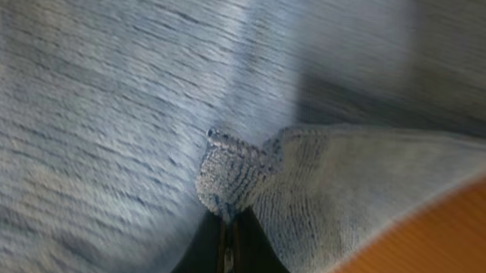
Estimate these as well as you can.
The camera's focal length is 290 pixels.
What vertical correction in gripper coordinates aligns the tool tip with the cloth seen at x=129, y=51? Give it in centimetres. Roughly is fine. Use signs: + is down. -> -4
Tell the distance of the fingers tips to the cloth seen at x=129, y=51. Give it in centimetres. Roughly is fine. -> 11
